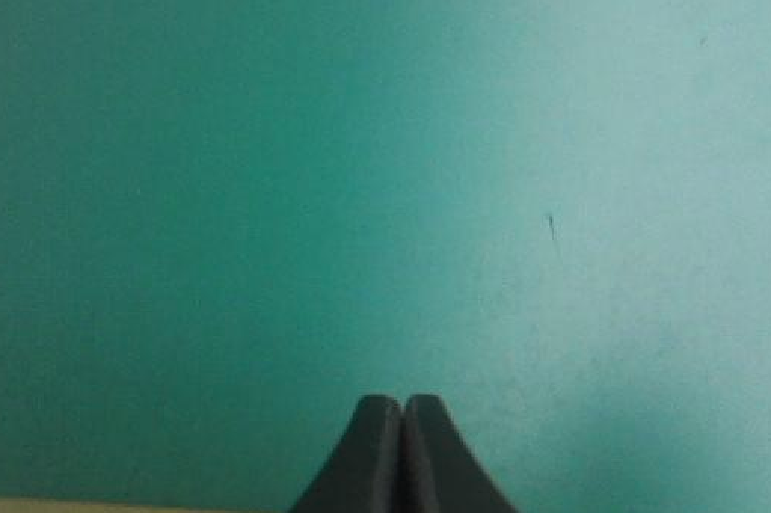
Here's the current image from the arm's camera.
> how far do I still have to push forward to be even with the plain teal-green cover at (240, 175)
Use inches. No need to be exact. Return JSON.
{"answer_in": 9}
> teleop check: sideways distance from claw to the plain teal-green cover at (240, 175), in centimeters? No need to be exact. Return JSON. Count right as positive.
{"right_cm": -7}
